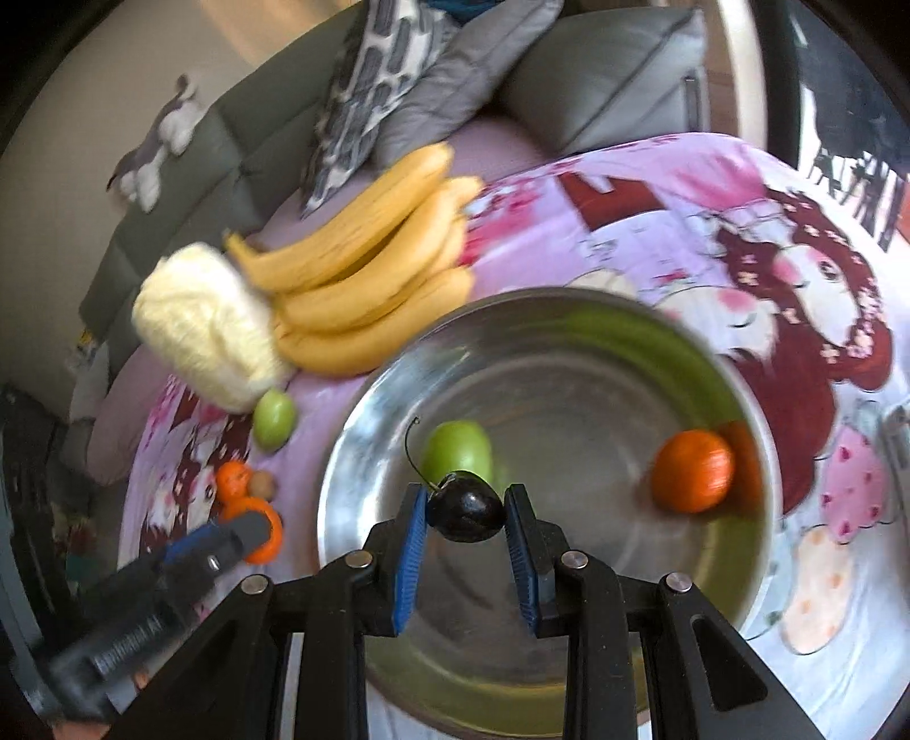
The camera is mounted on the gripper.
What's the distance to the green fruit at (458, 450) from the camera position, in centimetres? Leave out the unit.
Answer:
17
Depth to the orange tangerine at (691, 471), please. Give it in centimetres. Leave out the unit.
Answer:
12
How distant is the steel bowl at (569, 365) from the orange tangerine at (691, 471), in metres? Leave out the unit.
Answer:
0.10
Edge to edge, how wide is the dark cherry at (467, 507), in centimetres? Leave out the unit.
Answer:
3
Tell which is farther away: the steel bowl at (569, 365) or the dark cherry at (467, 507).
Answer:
steel bowl
